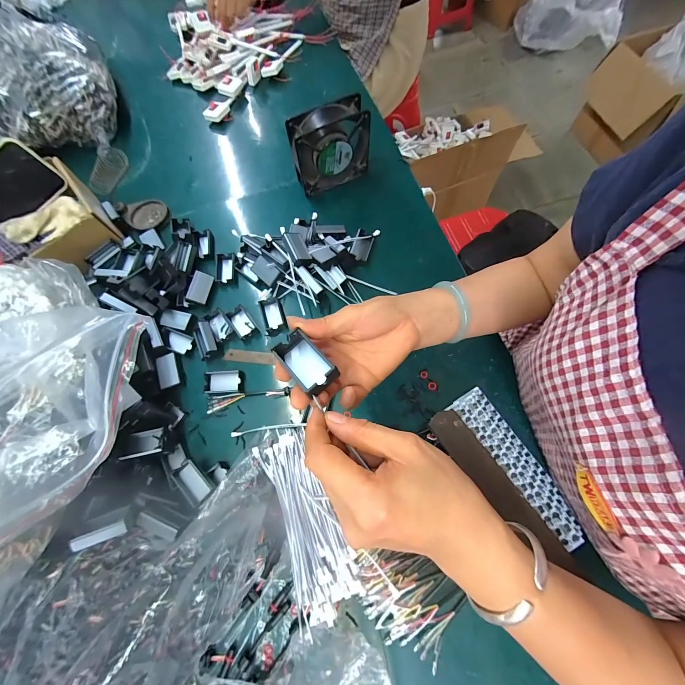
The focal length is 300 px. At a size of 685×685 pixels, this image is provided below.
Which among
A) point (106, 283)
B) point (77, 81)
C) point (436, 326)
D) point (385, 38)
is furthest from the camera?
point (385, 38)

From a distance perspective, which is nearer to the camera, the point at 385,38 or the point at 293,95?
the point at 293,95

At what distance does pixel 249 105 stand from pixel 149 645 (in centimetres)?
87.5

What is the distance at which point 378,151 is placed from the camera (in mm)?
548

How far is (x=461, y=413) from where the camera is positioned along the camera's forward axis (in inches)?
14.30

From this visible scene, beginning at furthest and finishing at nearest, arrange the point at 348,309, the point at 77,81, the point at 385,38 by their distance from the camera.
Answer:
the point at 385,38, the point at 77,81, the point at 348,309

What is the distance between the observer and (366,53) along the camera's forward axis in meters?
0.850

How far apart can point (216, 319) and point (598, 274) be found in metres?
0.461

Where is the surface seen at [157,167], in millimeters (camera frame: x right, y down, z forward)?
(-379, -358, 618)

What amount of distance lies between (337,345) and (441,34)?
97.98 inches

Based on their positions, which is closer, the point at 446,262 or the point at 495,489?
the point at 495,489

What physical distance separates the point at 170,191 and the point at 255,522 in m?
0.572

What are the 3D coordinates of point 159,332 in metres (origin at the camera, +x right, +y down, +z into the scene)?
(-0.270, -0.014, 0.445)

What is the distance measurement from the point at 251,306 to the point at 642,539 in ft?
1.538

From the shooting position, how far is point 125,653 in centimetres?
25.0

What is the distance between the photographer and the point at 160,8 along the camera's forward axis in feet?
3.050

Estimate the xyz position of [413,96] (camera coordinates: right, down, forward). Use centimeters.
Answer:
(24.0, -82.8, 101.7)

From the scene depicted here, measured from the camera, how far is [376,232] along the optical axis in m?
0.497

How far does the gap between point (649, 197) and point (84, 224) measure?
2.048 feet

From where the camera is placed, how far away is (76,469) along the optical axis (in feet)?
0.730

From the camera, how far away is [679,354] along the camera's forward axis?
0.165m

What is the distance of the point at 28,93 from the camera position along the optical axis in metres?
0.544

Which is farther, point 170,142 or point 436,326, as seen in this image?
point 170,142
